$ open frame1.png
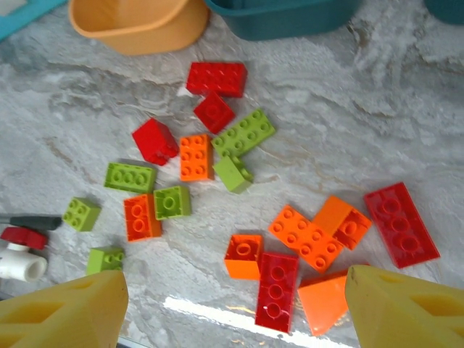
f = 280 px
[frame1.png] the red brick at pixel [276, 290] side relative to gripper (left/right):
Right.
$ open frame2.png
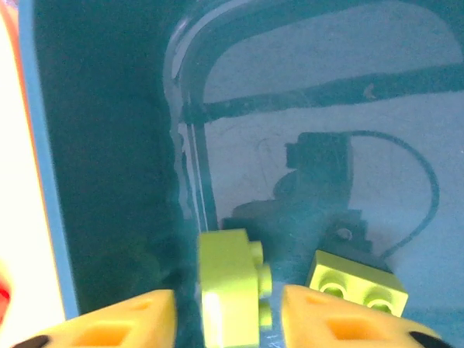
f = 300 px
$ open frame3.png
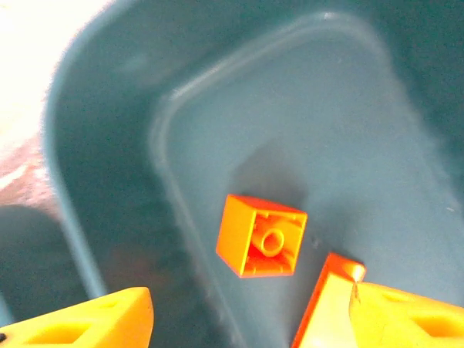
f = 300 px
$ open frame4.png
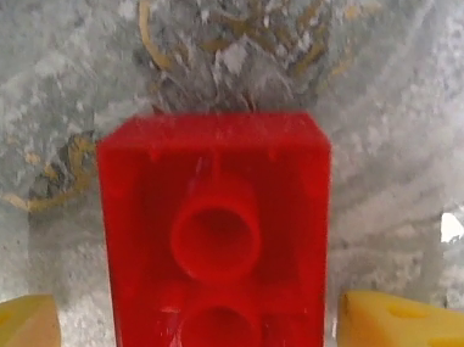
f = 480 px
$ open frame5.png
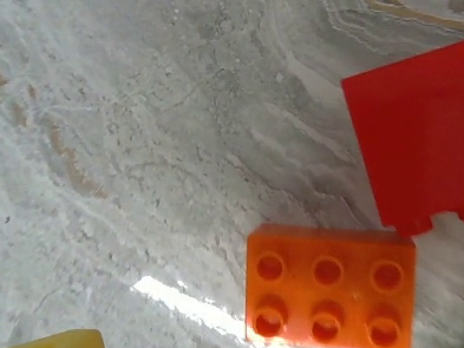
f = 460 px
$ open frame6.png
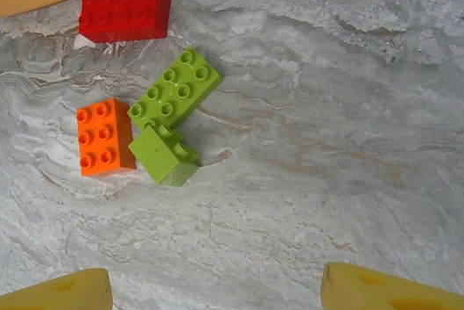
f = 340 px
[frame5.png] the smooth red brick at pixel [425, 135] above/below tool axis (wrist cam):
33 mm up.
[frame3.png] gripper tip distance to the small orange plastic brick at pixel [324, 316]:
52 mm.
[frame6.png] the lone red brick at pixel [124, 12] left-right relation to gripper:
Left.
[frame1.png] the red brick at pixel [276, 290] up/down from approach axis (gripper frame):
129 mm down.
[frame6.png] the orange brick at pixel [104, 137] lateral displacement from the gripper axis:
72 mm to the left.
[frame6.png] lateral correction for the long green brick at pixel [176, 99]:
Left.
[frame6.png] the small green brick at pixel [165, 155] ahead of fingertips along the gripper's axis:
108 mm.
